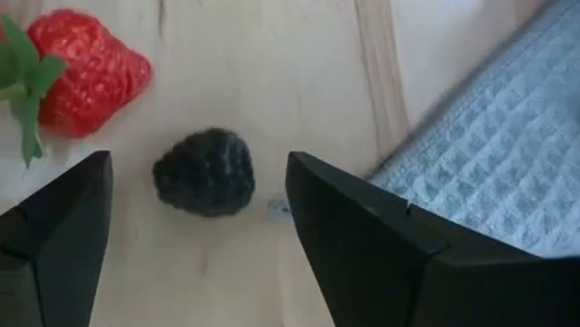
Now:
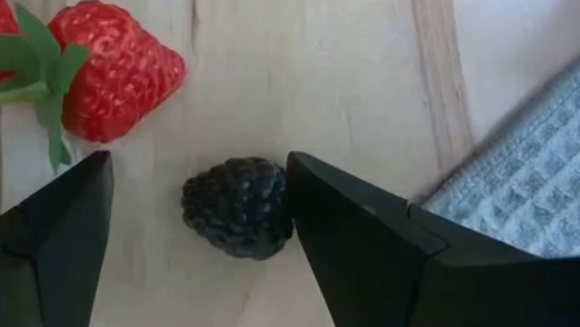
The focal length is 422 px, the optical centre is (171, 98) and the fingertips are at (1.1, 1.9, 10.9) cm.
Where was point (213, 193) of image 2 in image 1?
[179, 167]
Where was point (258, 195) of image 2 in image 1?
[219, 160]
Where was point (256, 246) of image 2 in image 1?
[223, 203]
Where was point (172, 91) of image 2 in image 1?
[139, 90]
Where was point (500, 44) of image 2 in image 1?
[431, 37]
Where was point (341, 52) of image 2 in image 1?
[293, 43]
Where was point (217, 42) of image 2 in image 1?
[183, 32]
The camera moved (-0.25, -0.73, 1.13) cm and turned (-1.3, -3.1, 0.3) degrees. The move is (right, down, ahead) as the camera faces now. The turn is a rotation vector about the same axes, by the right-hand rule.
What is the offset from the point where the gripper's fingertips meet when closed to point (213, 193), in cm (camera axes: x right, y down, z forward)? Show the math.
In image 1: (179, 167)
Lens distortion: small
Without the rotation = (179, 167) rotated by (1.3, 3.1, -0.3) degrees = (202, 157)
Shift in y = 157 − 193 = -36 px
Pixels from centre = 157 − 98 = 59 px
Depth = (focal length × move down − pixels from centre × move ahead) / shift = (422 × (-0.73) − 59 × 1.13) / (-36) = (-308.06 − 66.67) / (-36) = -374.73 / (-36) = 10.4 cm
Right of the camera = (x − centre x) × depth / focal length = (213 − 171) × 10.4 / 422 = 1.0 cm
Down from the camera = (y − centre y) × depth / focal length = (193 − 98) × 10.4 / 422 = 2.3 cm
Offset = (right, down, depth) − fingertips = (1.0, 2.3, 10.4) − (1.1, 1.9, 10.9) = (-0.1, 0.4, -0.5) cm
Between the fingers? yes
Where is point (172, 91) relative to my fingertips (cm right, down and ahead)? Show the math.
In image 1: (139, 90)
Lens distortion: small
Without the rotation = (139, 90) rotated by (1.3, 3.1, -0.3) degrees = (162, 81)
Shift in x = 162 − 172 = -10 px
Pixels from centre = 162 − 171 = -9 px
Depth = (focal length × move right − pixels from centre × move ahead) / shift = (422 × (-0.25) − (-9) × 1.13) / (-10) = (-105.5 − (-10.17)) / (-10) = -95.33 / (-10) = 9.5 cm
Right of the camera = (x − centre x) × depth / focal length = (172 − 171) × 9.5 / 422 = 0.0 cm
Down from the camera = (y − centre y) × depth / focal length = (91 − 98) × 9.5 / 422 = -0.2 cm
Offset = (right, down, depth) − fingertips = (0.0, -0.2, 9.5) − (1.1, 1.9, 10.9) = (-1.1, -2.1, -1.4) cm
Between the fingers? no
